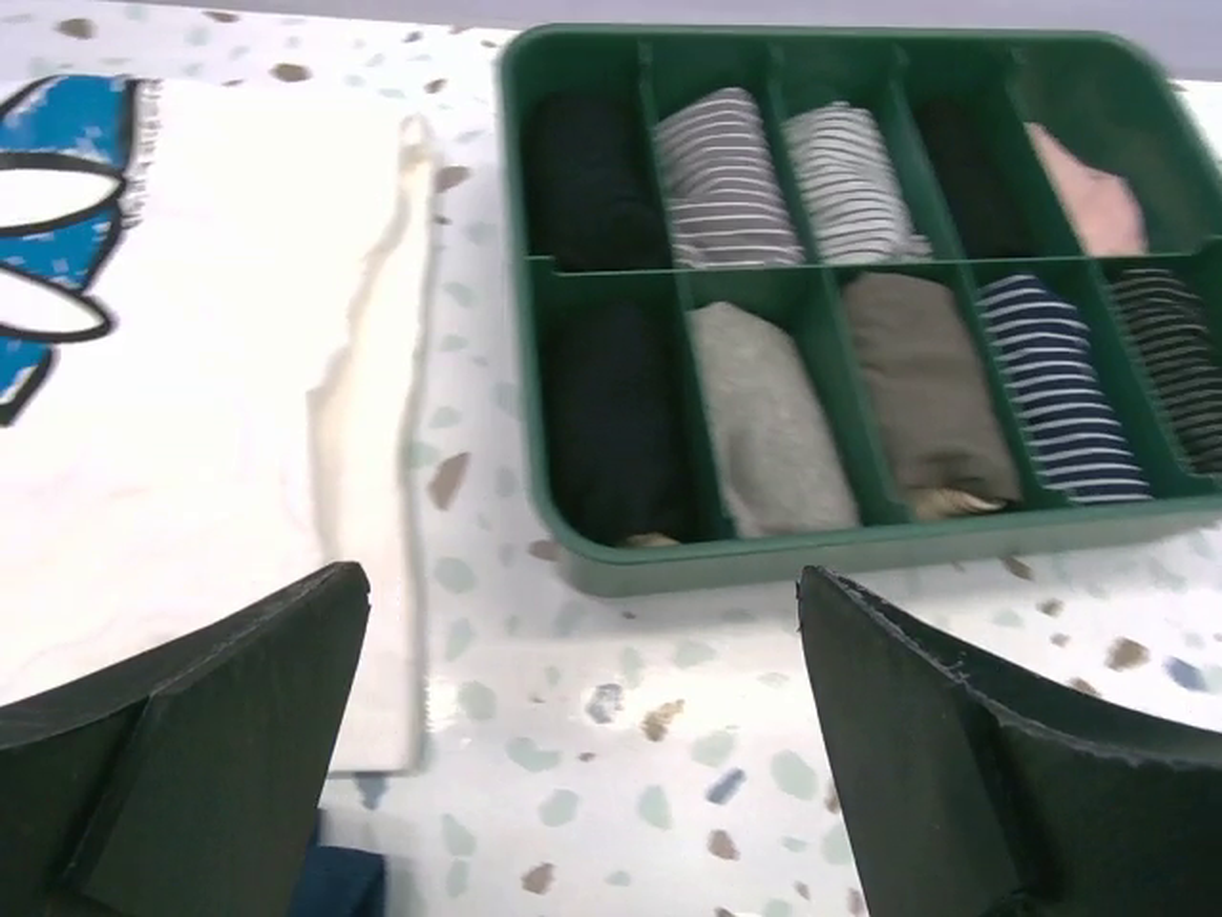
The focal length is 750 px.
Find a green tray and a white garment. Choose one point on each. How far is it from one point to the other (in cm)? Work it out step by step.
Green tray: at (1083, 85), depth: about 34.8 cm
White garment: at (159, 482), depth: about 28.4 cm
Difference across the image: about 43.8 cm
Depth difference = 34.8 - 28.4 = 6.4 cm
Distance = sqrt(difference across the image^2 + depth difference^2) = sqrt(43.8^2 + 6.4^2) = 44.3 cm
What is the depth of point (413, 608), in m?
0.284
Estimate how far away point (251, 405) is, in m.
0.294
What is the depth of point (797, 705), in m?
0.290
